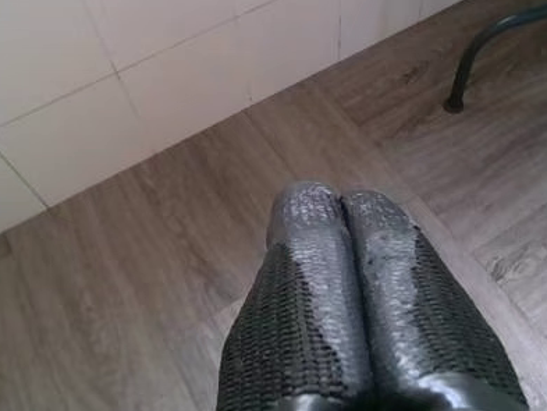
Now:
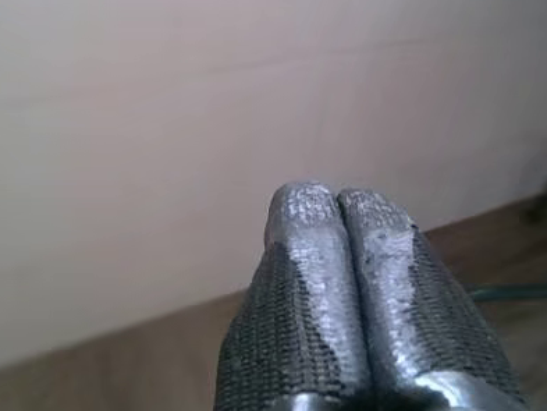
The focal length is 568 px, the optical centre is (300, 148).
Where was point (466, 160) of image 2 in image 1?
out of view
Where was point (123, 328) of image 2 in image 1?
[201, 130]
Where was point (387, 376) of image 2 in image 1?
on the gripper
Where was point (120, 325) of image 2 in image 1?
[198, 129]
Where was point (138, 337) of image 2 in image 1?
[216, 135]
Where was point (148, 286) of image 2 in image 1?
[214, 86]
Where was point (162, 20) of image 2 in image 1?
out of view
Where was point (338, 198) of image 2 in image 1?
on the gripper
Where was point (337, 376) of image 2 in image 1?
on the gripper
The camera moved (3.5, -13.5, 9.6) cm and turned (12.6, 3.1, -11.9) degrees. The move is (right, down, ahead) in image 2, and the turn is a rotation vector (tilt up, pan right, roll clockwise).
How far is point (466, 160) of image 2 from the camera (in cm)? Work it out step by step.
Match in image 1: out of view, so can't triangulate
Depth by eye ≈ 96.2 cm
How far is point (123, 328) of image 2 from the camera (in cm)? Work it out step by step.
Match in image 1: (201, 130)
Lens distortion: small
Corrected for the turn = (201, 130) rotated by (-12.6, -3.1, 11.9) degrees = (160, 232)
Parallax in y = 232 − 328 = -96 px
Pixels from centre = 232 − 148 = 84 px
Depth = (focal length × move down − pixels from centre × move ahead) ÷ parallax = (568 × (-13.5) − 84 × 9.6) ÷ (-96) = (-7668 − 806.4) ÷ (-96) = -8474.4 ÷ (-96) = 88.3 cm
